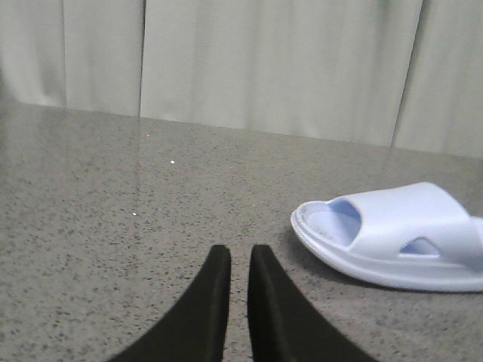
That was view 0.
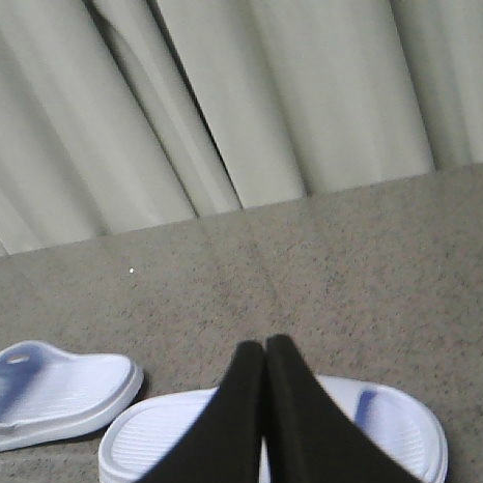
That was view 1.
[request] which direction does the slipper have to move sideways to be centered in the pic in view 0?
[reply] Left
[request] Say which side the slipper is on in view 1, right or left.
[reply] Left
